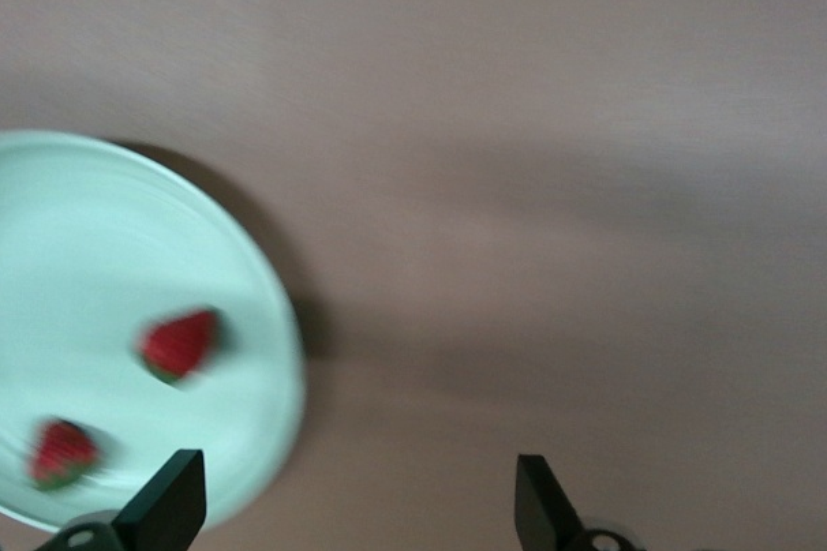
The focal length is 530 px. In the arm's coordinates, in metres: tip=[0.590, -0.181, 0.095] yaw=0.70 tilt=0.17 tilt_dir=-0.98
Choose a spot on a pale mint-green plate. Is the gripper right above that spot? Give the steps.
Pale mint-green plate: at (85, 243)
Spot straight below the gripper: (377, 358)
Offset right in the image ≈ -0.134 m
Offset up in the image ≈ 0.061 m
Image right, in the arm's axes = (cos(yaw), sin(yaw)) = (cos(0.70), sin(0.70)) = (0.765, 0.644)
Image up, in the arm's axes = (-sin(yaw), cos(yaw)) = (-0.644, 0.765)
Move = offset right × image right + offset up × image up = -0.134 × (0.765, 0.644) + 0.061 × (-0.644, 0.765) = (-0.142, -0.040) m
New position = tip + move = (0.590, -0.181) + (-0.142, -0.040) = (0.448, -0.221) m
Length of the move = √((-0.142)² + (-0.040)²) = 0.148 m
Lined up (within 0.02 m)? 0.148 ≥ 0.02, so no
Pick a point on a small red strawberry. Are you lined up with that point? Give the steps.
Small red strawberry: at (67, 452)
Spot straight below the gripper: (377, 358)
Offset right in the image ≈ -0.157 m
Offset up in the image ≈ -0.044 m
Image right, in the arm's axes = (cos(yaw), sin(yaw)) = (cos(0.70), sin(0.70)) = (0.765, 0.644)
Image up, in the arm's axes = (-sin(yaw), cos(yaw)) = (-0.644, 0.765)
Move = offset right × image right + offset up × image up = -0.157 × (0.765, 0.644) + (-0.044) × (-0.644, 0.765) = (-0.092, -0.135) m
New position = tip + move = (0.590, -0.181) + (-0.092, -0.135) = (0.498, -0.316) m
Length of the move = √((-0.092)² + (-0.135)²) = 0.163 m
Lined up (within 0.02 m)? 0.163 ≥ 0.02, so no
